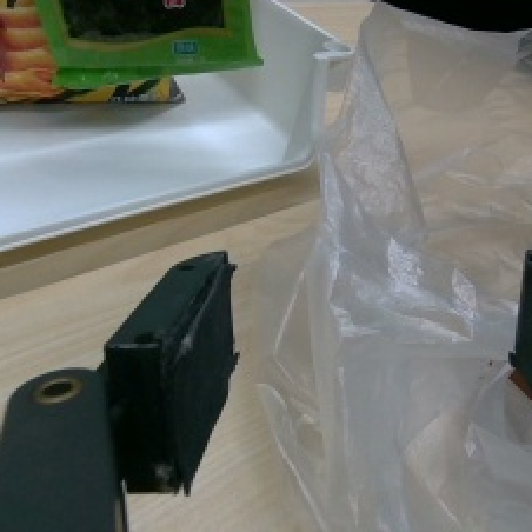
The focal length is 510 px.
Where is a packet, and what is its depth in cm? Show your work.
Pixel: (144, 22)
Opposite edges: (45, 27), (250, 27)
Size in pixels = 250 - 45 = 205 px
Physical size ≈ 10.5 cm
Depth = focal length × physical size / size in pixels = 510 × 10.5 / 205 = 26.1 cm
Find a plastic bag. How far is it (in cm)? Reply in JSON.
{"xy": [387, 269], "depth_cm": 15.2}
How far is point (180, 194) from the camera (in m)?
0.256
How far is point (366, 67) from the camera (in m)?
0.174
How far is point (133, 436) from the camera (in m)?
0.070
